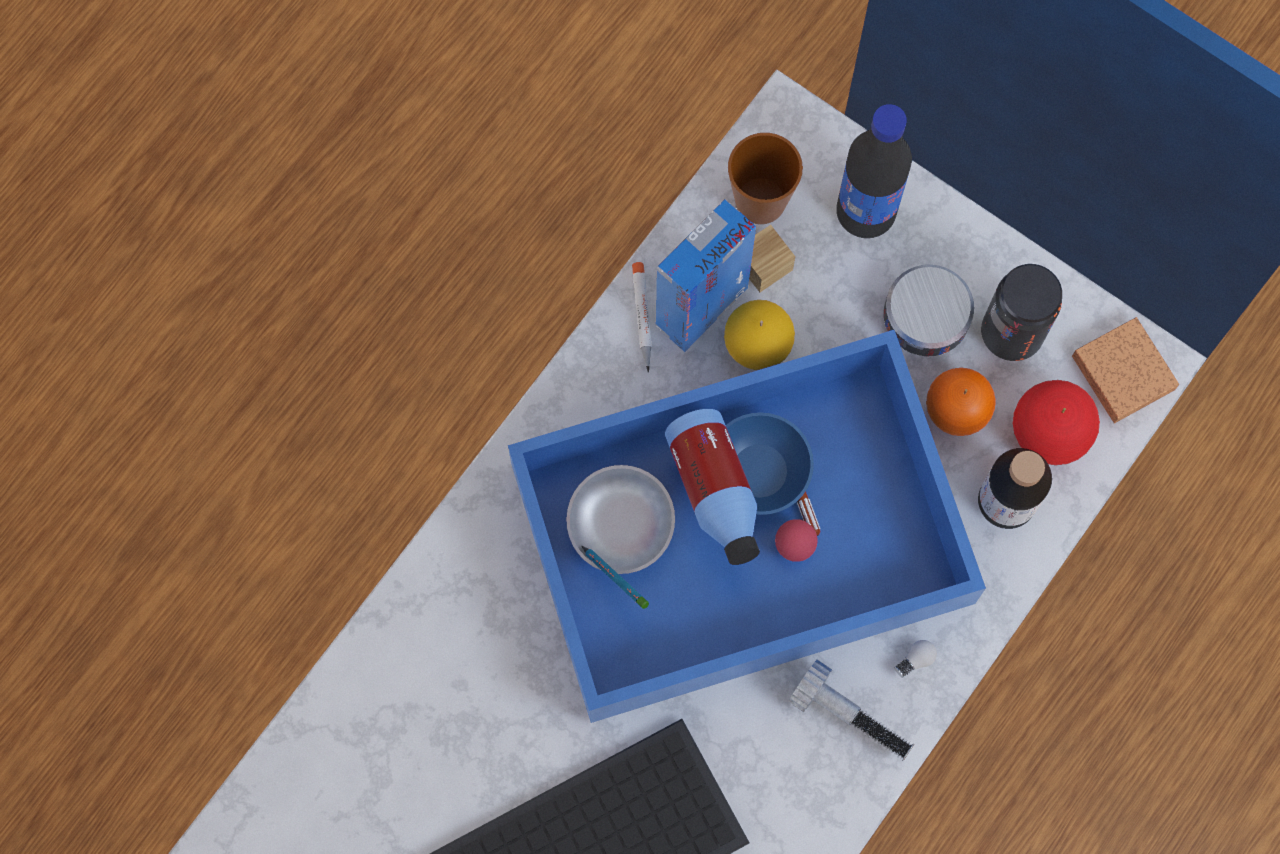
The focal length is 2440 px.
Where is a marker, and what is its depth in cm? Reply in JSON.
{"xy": [642, 311], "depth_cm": 237.2}
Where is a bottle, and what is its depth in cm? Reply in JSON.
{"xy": [715, 482], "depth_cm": 222.9}
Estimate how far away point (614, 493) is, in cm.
230.4
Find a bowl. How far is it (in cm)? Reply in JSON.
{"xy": [772, 459], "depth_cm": 233.3}
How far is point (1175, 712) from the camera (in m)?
3.195
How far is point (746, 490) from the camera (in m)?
2.235
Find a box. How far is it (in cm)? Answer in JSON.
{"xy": [1125, 370], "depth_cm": 234.5}
